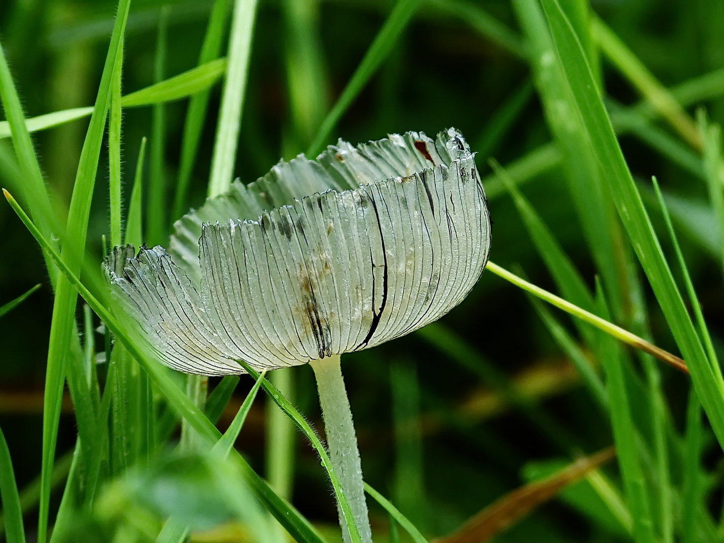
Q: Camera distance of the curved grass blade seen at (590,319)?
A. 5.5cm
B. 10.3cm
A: B. 10.3cm
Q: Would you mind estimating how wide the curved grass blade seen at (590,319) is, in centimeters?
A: 0.1cm.
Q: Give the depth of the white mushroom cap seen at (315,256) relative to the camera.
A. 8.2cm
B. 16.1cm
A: A. 8.2cm
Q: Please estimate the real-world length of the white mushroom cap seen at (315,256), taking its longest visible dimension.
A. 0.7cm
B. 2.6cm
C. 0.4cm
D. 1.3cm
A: B. 2.6cm
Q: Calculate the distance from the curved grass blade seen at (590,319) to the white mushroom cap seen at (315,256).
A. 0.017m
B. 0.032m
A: B. 0.032m
